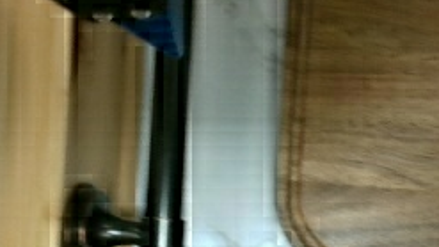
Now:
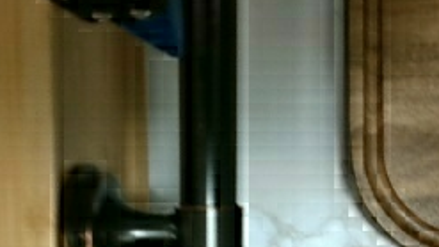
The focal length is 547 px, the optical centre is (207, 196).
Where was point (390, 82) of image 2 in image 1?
[308, 145]
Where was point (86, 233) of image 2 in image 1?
[80, 228]
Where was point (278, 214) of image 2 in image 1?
[228, 235]
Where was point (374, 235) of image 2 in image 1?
out of view
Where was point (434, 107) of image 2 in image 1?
[339, 166]
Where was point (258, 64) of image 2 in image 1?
[222, 127]
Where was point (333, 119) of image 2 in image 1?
[271, 170]
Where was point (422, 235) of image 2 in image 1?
out of view
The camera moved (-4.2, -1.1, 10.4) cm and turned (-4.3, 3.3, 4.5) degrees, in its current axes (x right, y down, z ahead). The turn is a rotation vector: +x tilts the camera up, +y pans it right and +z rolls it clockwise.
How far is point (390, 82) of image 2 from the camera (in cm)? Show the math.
Same point in image 1: (308, 145)
Lens distortion: small
With the camera's turn undone = (308, 145) rotated by (4.3, -3.3, -4.5) degrees = (271, 97)
Shift in x = 271 - 390 = -119 px
Pixels from centre = 271 - 207 = 64 px
Depth = (focal length * move right - pixels from centre * move ahead) / shift = (547 * (-4.2) - 64 * 10.4) / (-119) = (-2297.4 - 665.6) / (-119) = -2963 / (-119) = 24.9 cm
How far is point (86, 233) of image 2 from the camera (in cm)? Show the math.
Same point in image 1: (80, 228)
Lens distortion: small
With the camera's turn undone = (80, 228) rotated by (4.3, -3.3, -4.5) degrees = (48, 198)
Shift in x = 48 - 86 = -38 px
Pixels from centre = 48 - 207 = -159 px
Depth = (focal length * move right - pixels from centre * move ahead) / shift = (547 * (-4.2) - (-159) * 10.4) / (-38) = (-2297.4 - (-1653.6)) / (-38) = -643.8 / (-38) = 16.9 cm
